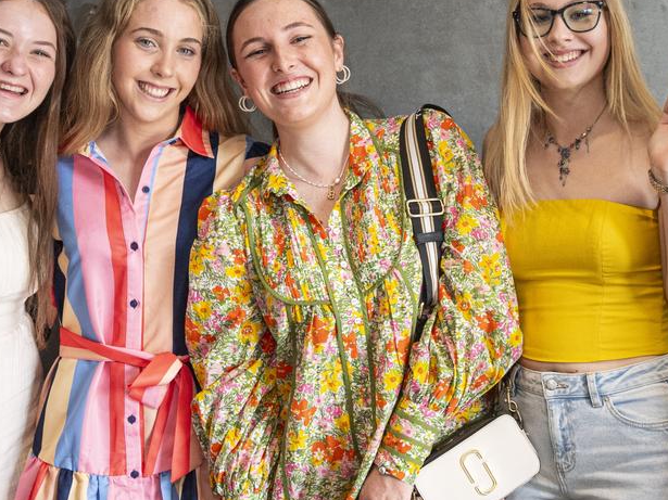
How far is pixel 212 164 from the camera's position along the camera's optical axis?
2285 mm

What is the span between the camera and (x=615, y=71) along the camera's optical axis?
2.05 metres

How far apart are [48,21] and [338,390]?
3.60 feet

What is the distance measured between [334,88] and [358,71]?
89 centimetres

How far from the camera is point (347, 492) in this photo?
199 centimetres

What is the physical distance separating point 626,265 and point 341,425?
2.30 feet

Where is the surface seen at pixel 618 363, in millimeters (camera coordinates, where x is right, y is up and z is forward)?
(611, -244, 1938)

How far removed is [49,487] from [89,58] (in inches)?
38.8

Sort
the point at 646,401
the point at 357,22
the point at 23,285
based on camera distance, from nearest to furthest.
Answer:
the point at 646,401 < the point at 23,285 < the point at 357,22

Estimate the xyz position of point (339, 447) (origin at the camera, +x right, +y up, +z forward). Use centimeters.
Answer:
(1, -42, 199)

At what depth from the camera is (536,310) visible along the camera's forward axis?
6.63 ft

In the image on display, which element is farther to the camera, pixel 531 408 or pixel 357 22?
pixel 357 22

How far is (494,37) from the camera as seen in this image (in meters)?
2.86

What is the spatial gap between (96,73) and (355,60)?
978 mm

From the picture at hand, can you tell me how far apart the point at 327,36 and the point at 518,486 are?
1094 mm

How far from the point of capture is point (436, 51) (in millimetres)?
2910

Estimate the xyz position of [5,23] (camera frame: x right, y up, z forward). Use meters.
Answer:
(-0.72, 0.50, 2.23)

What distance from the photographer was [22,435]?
2.28 meters

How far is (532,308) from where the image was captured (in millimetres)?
2030

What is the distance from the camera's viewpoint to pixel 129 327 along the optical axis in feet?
7.10

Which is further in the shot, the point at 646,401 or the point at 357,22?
the point at 357,22

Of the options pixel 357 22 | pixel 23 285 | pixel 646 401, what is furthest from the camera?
pixel 357 22
